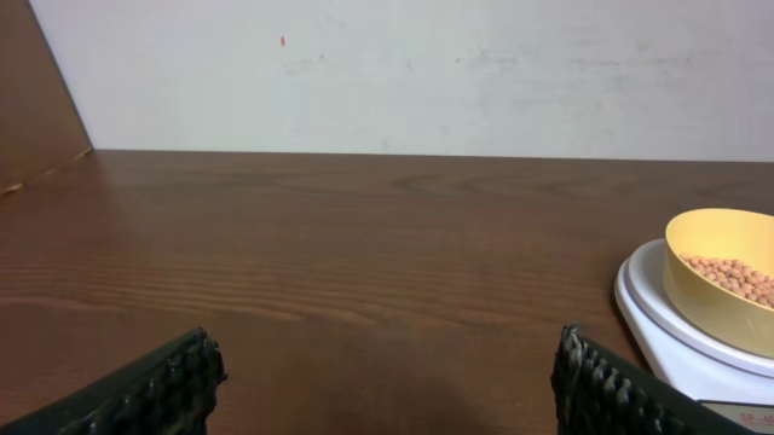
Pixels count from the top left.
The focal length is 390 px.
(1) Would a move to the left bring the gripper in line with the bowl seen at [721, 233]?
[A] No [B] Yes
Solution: A
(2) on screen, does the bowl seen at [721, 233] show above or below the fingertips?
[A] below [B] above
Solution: B
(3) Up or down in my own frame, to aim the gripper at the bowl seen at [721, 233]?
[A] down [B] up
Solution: A
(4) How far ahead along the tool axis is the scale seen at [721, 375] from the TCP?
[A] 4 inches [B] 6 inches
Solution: A
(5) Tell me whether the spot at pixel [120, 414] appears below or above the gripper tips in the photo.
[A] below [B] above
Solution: A
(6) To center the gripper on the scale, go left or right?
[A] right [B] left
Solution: A
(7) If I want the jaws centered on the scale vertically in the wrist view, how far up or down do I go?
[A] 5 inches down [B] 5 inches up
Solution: A
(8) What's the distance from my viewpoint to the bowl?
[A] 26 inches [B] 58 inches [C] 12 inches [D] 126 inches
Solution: C
